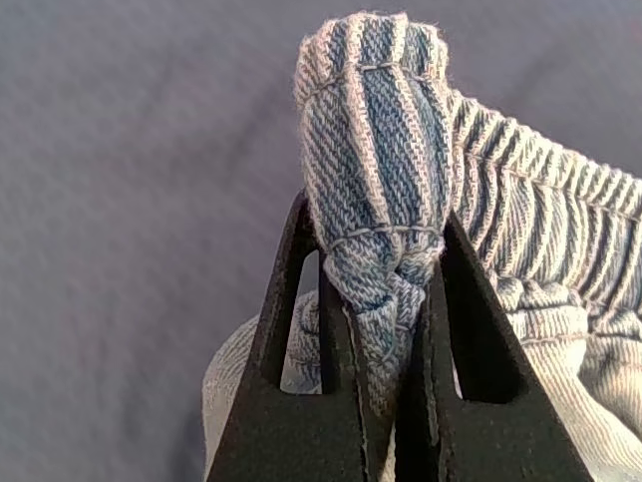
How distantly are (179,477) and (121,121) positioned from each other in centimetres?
14.4

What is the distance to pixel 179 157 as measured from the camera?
0.266 m

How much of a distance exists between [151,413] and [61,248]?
0.073m

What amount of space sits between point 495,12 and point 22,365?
0.243 metres

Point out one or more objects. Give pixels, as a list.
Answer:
- elastic waistband (571, 231)

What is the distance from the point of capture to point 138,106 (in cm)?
26.1

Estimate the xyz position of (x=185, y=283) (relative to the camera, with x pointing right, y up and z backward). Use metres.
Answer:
(-0.055, -0.017, -0.263)

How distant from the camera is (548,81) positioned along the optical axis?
0.948 feet

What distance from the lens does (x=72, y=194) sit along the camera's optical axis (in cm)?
25.2

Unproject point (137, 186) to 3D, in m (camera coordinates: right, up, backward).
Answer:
(-0.075, 0.022, -0.260)

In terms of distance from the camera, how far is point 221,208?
26.9cm

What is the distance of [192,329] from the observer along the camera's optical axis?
26.3 cm

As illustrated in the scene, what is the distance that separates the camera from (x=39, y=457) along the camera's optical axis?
0.243 meters

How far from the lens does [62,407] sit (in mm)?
246
